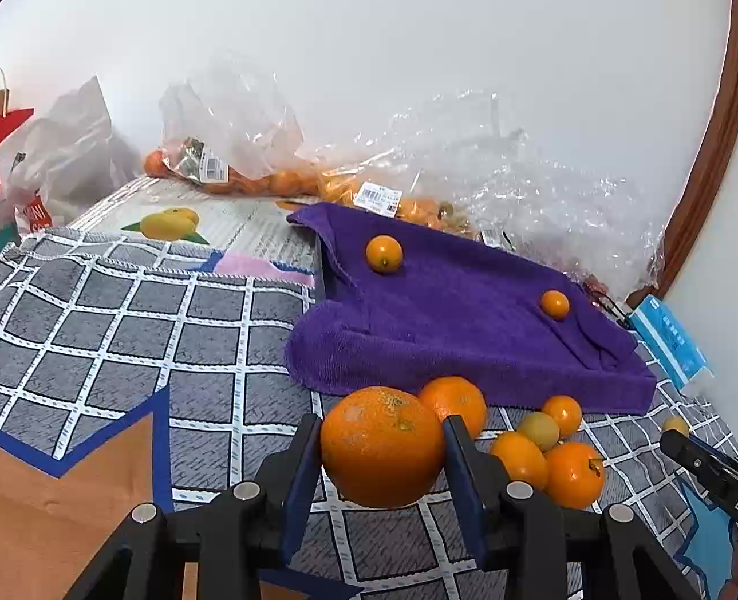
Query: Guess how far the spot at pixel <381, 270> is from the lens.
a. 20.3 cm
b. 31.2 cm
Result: b.
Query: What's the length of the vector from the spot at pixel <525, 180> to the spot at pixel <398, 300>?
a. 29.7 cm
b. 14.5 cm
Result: a.
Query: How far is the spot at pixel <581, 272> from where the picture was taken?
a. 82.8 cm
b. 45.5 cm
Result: b.
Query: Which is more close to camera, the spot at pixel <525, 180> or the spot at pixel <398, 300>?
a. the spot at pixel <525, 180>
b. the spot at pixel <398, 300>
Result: b.
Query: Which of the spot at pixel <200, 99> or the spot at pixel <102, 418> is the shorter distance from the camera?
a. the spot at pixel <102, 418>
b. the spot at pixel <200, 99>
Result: a.
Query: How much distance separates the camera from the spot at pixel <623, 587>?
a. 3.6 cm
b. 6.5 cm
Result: a.
